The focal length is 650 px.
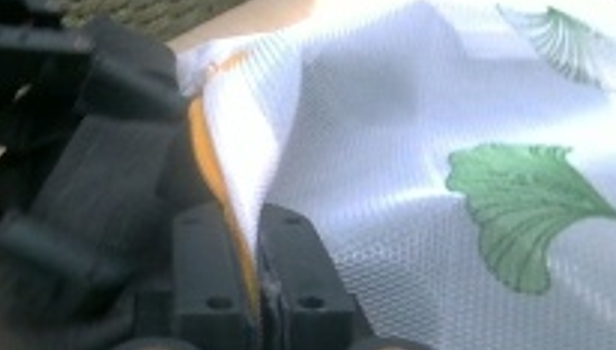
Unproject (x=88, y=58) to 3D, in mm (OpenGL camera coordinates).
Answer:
(-77, 41, -222)

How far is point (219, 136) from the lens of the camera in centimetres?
11.1

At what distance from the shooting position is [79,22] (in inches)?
14.07

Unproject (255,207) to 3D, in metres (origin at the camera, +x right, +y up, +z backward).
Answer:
(-0.008, -0.005, -0.100)

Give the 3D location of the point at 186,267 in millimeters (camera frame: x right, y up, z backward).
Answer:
(-16, -12, -84)

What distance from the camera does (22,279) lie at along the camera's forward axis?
0.547 ft

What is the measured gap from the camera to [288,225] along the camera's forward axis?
0.102 m

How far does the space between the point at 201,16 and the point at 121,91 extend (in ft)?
0.724

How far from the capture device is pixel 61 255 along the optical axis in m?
0.167

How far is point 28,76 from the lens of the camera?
0.215m

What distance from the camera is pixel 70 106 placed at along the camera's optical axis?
22.5 cm

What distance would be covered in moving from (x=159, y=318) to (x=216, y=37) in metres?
0.362

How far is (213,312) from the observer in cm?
7.5

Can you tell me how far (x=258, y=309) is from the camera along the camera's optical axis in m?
0.084
